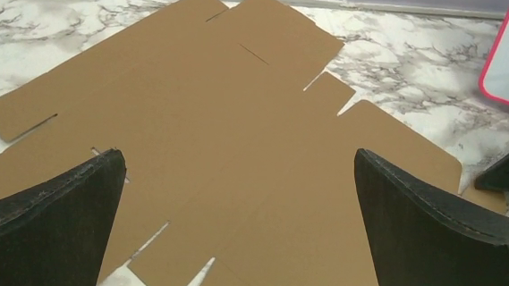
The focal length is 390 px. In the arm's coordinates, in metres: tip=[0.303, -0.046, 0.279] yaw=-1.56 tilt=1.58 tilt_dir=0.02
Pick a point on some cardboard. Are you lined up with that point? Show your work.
Cardboard: pixel (238, 144)
Where the gripper would land, going straight down: below the image
Gap right in the image: about 0.032 m
Gap up in the image: about 0.192 m
Image right, in the arm's axes = (cos(yaw), sin(yaw)) = (cos(-1.56), sin(-1.56)) = (0.011, -1.000)
Image up, in the arm's axes = (-sin(yaw), cos(yaw)) = (1.000, 0.011)
Move = gap right * image right + gap up * image up = 0.032 * (0.011, -1.000) + 0.192 * (1.000, 0.011) = (0.192, -0.030) m
Target = tip + move = (0.303, -0.046) + (0.192, -0.030) = (0.495, -0.076) m
Distance to move = sqrt(0.192^2 + (-0.030)^2) = 0.194 m
Lined up (within 0.02 m)? 0.194 >= 0.02, so no
